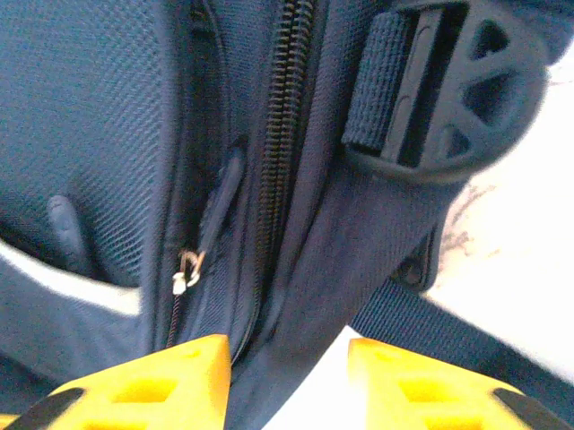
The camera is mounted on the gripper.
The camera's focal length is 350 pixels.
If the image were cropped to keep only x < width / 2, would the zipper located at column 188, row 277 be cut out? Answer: no
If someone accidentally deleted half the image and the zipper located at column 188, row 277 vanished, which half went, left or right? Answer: left
